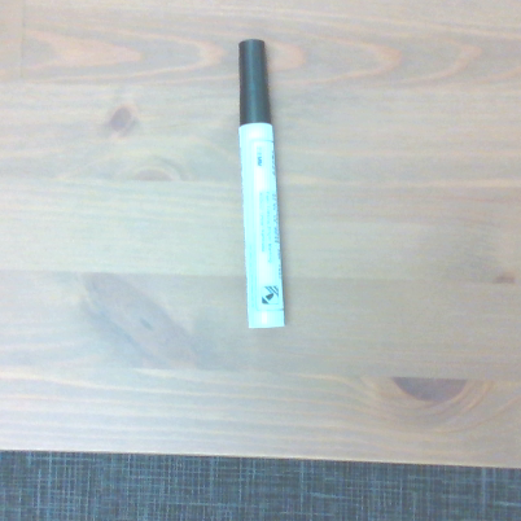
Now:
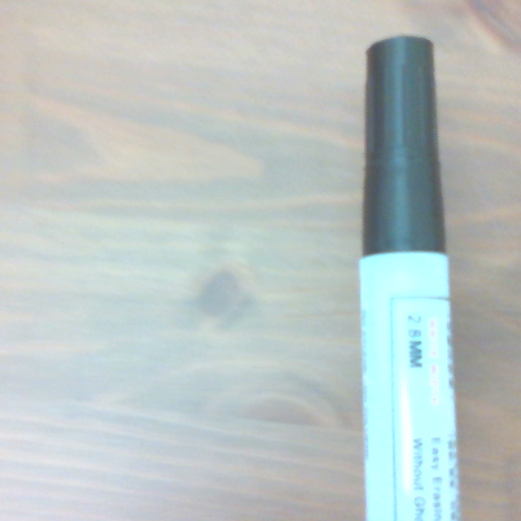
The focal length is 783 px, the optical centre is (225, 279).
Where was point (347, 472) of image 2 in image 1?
[185, 204]
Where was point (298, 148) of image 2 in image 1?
[157, 43]
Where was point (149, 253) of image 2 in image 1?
[84, 99]
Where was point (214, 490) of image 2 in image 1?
[121, 216]
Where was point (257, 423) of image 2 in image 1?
[141, 182]
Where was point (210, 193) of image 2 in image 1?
[114, 68]
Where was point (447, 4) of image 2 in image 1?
out of view
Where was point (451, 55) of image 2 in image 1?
out of view
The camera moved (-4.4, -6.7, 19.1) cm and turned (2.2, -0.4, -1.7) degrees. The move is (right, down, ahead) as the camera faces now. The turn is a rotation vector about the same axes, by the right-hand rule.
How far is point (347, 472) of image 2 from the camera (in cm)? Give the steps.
Match in image 1: (185, 204)
Lens distortion: small
Without the rotation = (185, 204) rotated by (-2.2, 0.4, 1.7) degrees = (192, 233)
Shift in y = 233 - 472 = -239 px
Pixels from centre = 233 - 279 = -46 px
Depth = (focal length * move down - pixels from centre * move ahead) / shift = (783 * (-6.7) - (-46) * 19.1) / (-239) = (-5246.1 - (-878.6)) / (-239) = -4367.5 / (-239) = 18.3 cm
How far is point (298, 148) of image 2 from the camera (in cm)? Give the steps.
Match in image 1: (157, 43)
Lens distortion: small
Without the rotation = (157, 43) rotated by (-2.2, 0.4, 1.7) degrees = (170, 74)
Shift in x = 170 - 298 = -128 px
Pixels from centre = 170 - 225 = -55 px
Depth = (focal length * move right - pixels from centre * move ahead) / shift = (783 * (-4.4) - (-55) * 19.1) / (-128) = (-3445.2 - (-1050.5)) / (-128) = -2394.7 / (-128) = 18.7 cm
